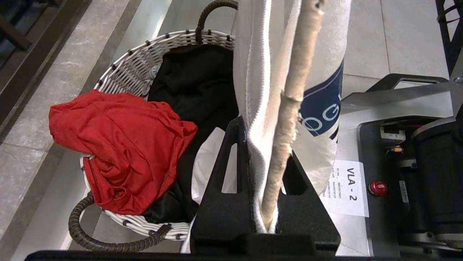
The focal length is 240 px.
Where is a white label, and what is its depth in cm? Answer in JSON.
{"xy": [347, 188], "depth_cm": 43.8}
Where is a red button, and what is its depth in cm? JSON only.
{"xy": [377, 187], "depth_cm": 43.7}
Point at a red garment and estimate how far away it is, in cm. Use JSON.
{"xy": [123, 144], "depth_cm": 34.3}
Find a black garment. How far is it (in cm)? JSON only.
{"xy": [195, 87], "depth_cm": 43.7}
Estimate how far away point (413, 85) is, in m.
0.579
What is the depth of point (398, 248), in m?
0.411
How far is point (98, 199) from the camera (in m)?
0.339
